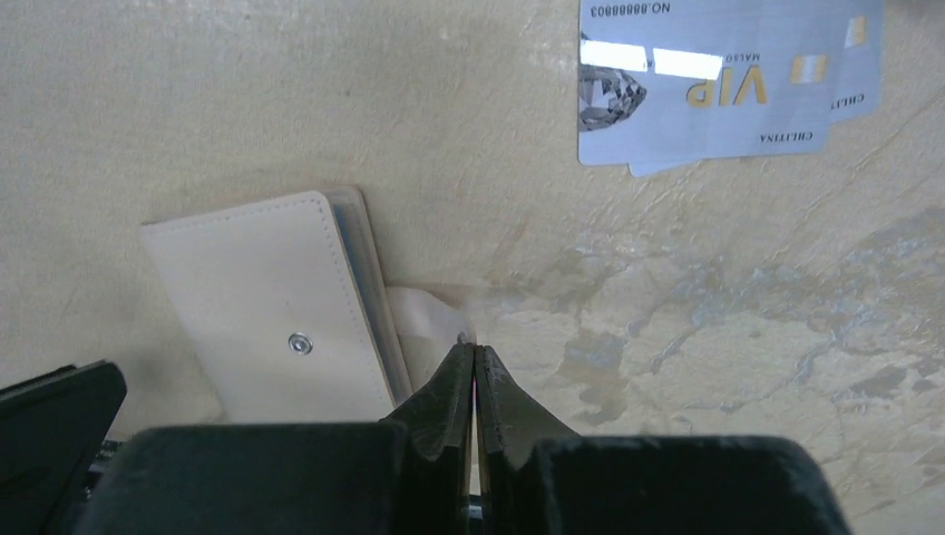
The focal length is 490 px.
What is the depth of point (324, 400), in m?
0.185
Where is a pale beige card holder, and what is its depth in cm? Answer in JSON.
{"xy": [251, 261], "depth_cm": 16.4}
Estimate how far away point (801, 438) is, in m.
0.220
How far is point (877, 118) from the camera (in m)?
0.166
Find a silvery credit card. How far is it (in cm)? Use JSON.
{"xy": [707, 84], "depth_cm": 16.1}
